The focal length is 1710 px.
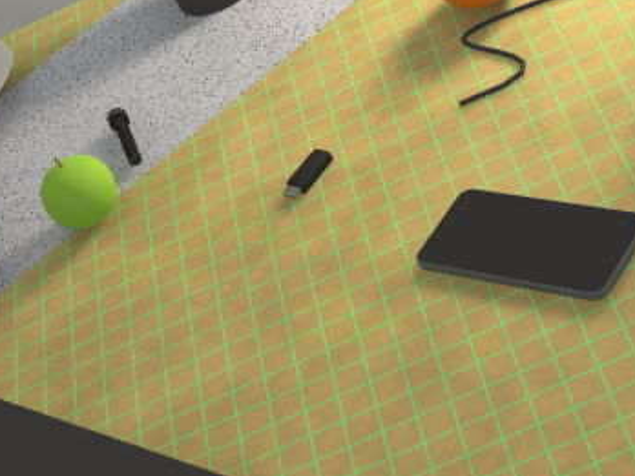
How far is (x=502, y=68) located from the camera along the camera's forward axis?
1352 mm

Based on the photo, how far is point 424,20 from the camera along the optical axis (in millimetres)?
1446

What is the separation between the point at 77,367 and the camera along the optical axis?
1306mm

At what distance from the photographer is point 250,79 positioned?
1.493m

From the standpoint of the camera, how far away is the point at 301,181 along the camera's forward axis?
1.338 meters

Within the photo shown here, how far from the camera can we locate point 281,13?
5.085 ft

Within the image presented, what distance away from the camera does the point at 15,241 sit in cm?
146.4

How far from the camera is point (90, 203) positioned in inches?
55.06
